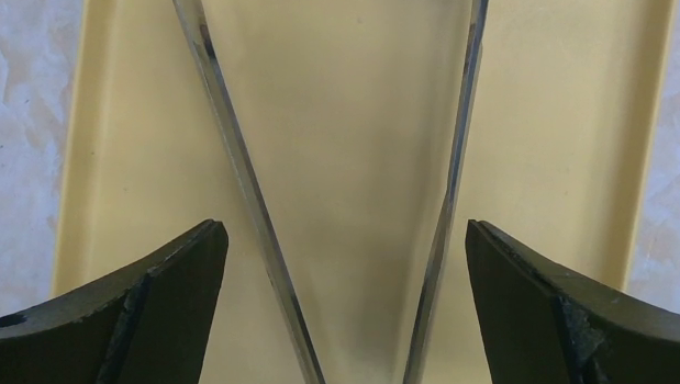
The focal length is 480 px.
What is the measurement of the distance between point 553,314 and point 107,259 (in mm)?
178

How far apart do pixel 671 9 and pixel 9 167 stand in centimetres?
27.6

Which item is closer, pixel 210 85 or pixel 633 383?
pixel 633 383

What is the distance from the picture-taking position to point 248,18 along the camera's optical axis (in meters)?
0.189

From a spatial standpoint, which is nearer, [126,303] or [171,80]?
[126,303]

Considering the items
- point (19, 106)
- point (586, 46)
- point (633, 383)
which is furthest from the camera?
point (19, 106)

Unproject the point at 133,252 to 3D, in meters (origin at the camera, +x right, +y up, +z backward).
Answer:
(-0.087, -0.026, -0.201)

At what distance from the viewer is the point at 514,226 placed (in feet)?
0.607

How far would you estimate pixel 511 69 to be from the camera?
18.0cm

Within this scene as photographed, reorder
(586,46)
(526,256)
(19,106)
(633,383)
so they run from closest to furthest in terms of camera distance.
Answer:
(633,383) → (526,256) → (586,46) → (19,106)

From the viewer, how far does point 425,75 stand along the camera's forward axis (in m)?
0.184

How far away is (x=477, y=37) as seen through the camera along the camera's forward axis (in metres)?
0.180

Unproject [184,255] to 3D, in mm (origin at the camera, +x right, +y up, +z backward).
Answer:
(-36, -15, -111)

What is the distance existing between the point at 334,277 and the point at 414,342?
4.1 centimetres

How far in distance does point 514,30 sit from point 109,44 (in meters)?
0.164

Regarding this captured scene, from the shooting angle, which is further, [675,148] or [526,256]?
[675,148]

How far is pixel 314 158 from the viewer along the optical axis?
0.190 meters

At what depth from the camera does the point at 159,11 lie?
192 millimetres

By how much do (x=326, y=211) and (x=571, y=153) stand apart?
98 mm

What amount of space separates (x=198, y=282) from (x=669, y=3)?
18.9 cm

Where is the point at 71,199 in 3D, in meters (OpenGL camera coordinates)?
(-0.111, -0.003, -0.196)

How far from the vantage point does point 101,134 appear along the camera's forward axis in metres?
0.198

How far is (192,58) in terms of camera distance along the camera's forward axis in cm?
19.2
